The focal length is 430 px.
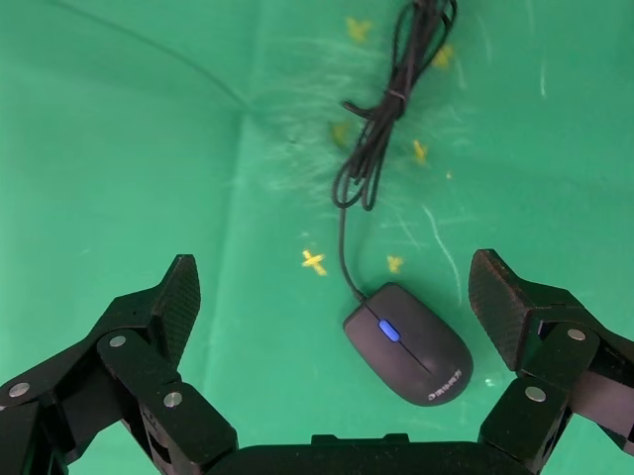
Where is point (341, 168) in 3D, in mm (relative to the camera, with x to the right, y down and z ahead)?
(15, -43, 274)

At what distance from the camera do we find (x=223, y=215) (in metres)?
0.273

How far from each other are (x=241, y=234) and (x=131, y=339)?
0.182 meters

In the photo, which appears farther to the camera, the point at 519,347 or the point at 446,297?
the point at 446,297

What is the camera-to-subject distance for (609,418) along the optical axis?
0.322ft

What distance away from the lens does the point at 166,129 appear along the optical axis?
251 millimetres

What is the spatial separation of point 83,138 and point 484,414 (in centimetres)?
36.2

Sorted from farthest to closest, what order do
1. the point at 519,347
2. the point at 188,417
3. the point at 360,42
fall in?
1. the point at 360,42
2. the point at 519,347
3. the point at 188,417

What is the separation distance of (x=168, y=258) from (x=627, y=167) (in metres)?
0.323

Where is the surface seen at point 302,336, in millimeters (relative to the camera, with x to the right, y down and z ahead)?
(-11, 71, 310)

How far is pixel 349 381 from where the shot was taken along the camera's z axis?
0.328m

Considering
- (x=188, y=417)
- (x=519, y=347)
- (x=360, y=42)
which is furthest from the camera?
(x=360, y=42)

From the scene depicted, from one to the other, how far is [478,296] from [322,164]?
0.496ft

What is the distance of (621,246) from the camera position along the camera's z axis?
0.330 m

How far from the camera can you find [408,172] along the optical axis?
0.284 metres

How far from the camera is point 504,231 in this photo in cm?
30.8

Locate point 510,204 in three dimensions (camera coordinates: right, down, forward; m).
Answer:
(0.134, -0.023, 0.302)

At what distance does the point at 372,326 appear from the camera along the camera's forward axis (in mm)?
302

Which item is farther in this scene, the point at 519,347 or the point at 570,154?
the point at 570,154

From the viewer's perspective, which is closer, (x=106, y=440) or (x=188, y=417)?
(x=188, y=417)

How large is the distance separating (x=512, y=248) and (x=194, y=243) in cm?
22.3

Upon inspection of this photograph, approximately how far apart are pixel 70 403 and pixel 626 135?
35.5 centimetres

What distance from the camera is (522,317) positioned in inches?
4.52
